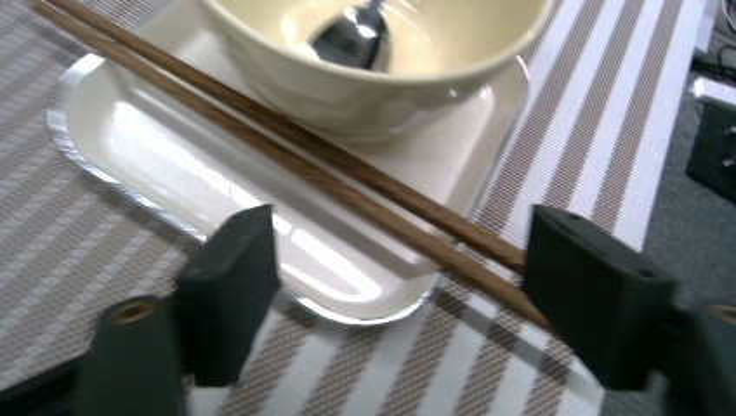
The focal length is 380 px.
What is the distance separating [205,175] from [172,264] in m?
0.035

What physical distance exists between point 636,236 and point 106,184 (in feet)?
0.716

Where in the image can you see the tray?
[131,130]

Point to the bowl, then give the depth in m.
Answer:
(363, 77), 0.094 m

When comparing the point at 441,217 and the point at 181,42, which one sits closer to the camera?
the point at 441,217

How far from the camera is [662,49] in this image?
0.217 meters

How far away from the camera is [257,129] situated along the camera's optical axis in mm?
150

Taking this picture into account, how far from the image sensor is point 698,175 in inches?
39.04

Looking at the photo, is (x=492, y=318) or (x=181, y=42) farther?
(x=181, y=42)

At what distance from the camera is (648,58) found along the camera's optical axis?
21.3cm

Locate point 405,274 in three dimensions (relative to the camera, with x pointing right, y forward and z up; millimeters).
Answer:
(15, 141, -25)

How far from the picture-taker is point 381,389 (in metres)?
0.127

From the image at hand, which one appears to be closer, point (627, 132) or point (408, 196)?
point (408, 196)

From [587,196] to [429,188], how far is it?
75 mm

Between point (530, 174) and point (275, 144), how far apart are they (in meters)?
0.112

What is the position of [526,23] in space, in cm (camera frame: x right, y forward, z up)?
(5.2, 12.1, 6.0)

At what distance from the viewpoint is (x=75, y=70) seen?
135 millimetres

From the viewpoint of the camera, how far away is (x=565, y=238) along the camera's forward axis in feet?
0.261

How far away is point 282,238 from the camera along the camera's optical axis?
14.2 cm
